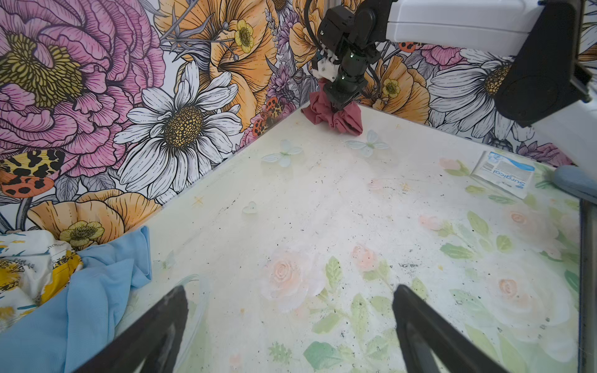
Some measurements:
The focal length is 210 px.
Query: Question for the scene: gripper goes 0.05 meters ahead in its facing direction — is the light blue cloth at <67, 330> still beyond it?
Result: yes
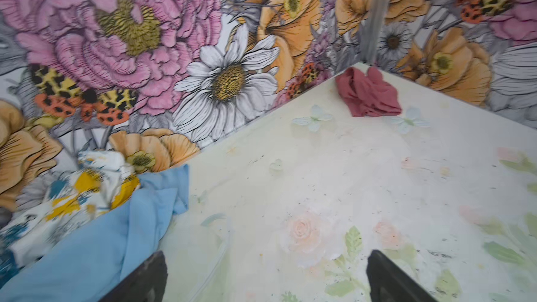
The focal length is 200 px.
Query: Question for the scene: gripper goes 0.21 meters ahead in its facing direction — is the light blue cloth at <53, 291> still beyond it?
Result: no
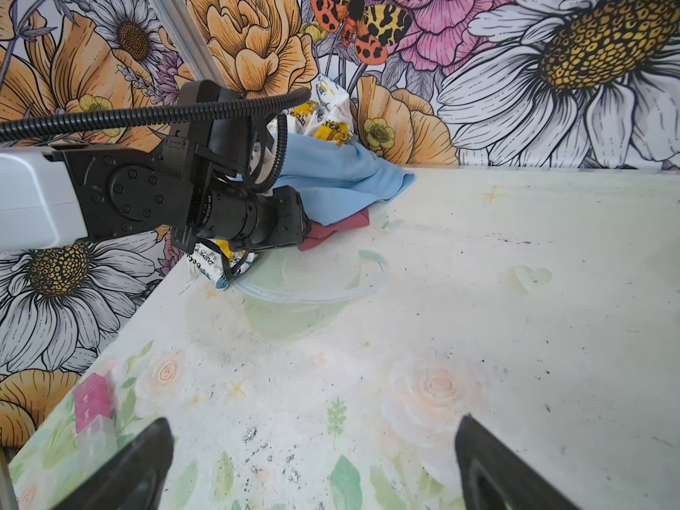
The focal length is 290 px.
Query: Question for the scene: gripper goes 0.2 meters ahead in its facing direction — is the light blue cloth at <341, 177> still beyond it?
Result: yes
